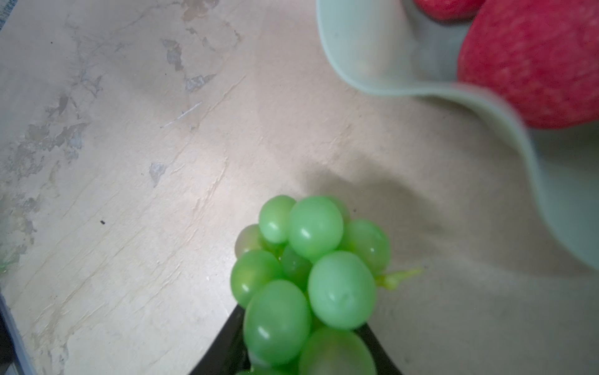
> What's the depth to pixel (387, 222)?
0.109 meters
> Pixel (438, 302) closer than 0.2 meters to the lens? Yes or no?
Yes
